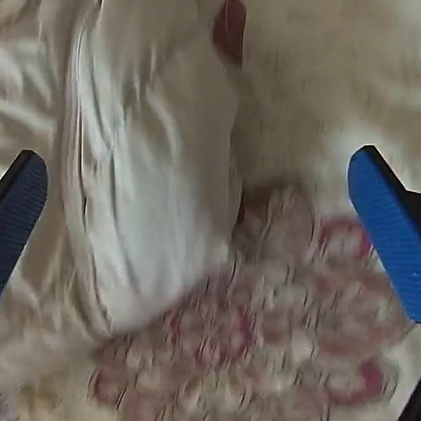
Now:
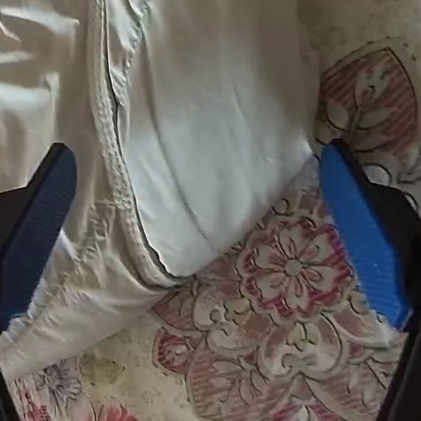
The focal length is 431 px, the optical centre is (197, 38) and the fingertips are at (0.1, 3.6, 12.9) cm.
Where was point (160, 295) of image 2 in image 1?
[100, 343]
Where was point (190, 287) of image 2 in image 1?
[124, 339]
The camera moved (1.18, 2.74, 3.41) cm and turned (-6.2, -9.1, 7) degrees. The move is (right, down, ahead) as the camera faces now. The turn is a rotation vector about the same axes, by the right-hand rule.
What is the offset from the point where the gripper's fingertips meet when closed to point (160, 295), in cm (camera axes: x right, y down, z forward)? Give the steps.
Match in image 1: (100, 343)
Lens distortion: too large to triangulate
Estimated depth ~ 13.8 cm
Right of the camera ~ -1.4 cm
Down from the camera ~ 9.5 cm
From the fingertips = (right, down, depth) - fingertips = (-1.4, 9.5, 13.8) - (0.1, 3.6, 12.9) = (-1.5, 5.9, 0.9) cm
Between the fingers? no
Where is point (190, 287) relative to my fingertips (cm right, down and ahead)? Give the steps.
Match in image 1: (124, 339)
Lens distortion: too large to triangulate
Estimated depth ~ 14.1 cm
Right of the camera ~ -0.2 cm
Down from the camera ~ 9.3 cm
From the fingertips = (right, down, depth) - fingertips = (-0.2, 9.3, 14.1) - (0.1, 3.6, 12.9) = (-0.3, 5.7, 1.2) cm
Between the fingers? no
